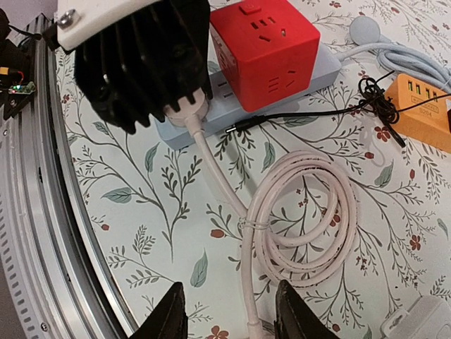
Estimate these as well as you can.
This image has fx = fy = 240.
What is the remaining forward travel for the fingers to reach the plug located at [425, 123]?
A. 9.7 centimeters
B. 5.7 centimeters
A
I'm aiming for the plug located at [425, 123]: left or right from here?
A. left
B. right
B
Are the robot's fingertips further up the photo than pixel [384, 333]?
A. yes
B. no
A
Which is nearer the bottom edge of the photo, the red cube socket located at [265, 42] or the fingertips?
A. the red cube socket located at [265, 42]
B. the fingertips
B
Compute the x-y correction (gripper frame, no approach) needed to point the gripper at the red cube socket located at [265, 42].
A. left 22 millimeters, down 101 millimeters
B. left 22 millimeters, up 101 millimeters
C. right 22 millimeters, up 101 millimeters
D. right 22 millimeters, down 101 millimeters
C
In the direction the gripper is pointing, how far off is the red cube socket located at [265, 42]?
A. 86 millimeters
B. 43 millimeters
A
